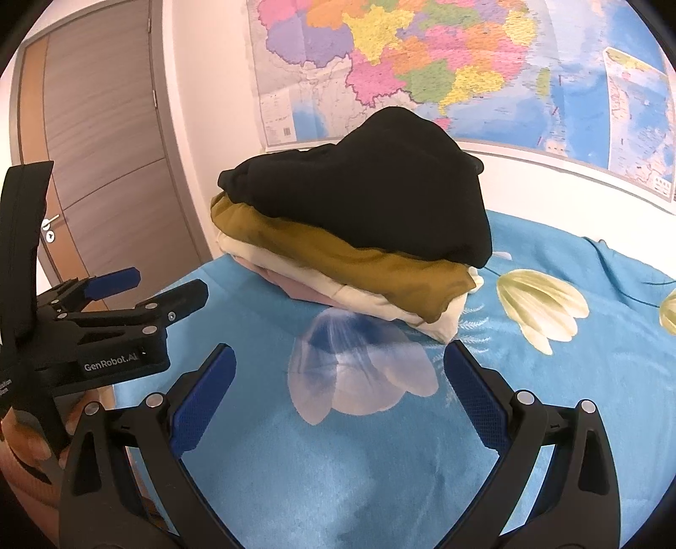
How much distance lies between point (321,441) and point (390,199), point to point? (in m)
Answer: 0.198
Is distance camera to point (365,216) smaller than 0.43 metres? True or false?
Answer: True.
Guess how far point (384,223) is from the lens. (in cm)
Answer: 20.5
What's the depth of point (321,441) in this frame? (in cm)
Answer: 16.8
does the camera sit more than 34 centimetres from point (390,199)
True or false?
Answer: False.
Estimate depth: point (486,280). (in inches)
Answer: 11.6
